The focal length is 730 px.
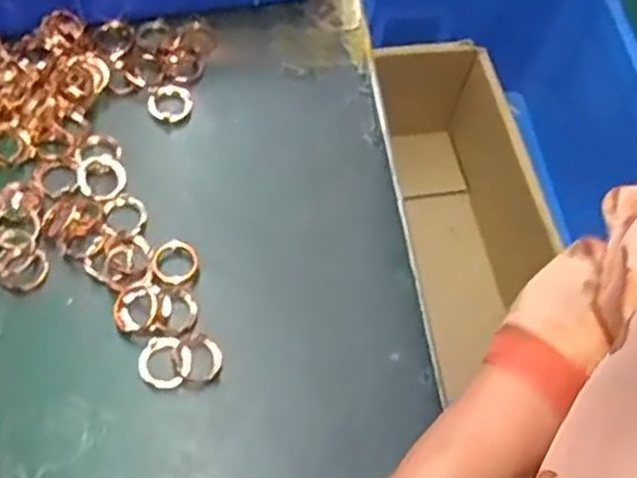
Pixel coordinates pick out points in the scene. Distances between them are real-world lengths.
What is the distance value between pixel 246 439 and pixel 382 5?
0.61 meters

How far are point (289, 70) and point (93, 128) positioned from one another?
144mm

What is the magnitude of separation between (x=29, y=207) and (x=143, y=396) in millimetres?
135

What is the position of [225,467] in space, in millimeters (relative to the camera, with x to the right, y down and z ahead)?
(-50, 122, 388)

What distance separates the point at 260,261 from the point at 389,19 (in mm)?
513

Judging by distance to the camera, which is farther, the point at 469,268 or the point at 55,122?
the point at 469,268

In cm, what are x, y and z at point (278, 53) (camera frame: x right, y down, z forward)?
(-2.9, -13.5, 53.1)

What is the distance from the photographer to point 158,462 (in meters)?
0.39

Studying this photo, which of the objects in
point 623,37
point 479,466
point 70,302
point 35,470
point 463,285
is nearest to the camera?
point 479,466

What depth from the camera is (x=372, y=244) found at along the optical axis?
462 mm

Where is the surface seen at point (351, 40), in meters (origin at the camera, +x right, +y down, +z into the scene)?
(0.025, -0.147, 0.542)

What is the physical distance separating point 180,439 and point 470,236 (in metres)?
0.58

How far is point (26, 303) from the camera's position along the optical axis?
1.371 feet

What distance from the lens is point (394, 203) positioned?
0.48 meters

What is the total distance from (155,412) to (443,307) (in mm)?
538

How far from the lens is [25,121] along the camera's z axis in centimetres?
46.4

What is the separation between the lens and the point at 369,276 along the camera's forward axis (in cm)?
44.9

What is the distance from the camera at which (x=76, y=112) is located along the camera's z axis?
1.569 ft

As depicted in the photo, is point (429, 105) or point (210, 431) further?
point (429, 105)

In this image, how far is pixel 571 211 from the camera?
853mm

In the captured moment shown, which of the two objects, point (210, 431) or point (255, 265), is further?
point (255, 265)

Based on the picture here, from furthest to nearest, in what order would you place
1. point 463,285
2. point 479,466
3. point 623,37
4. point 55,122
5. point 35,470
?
1. point 463,285
2. point 623,37
3. point 55,122
4. point 35,470
5. point 479,466

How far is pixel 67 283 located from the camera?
0.43m
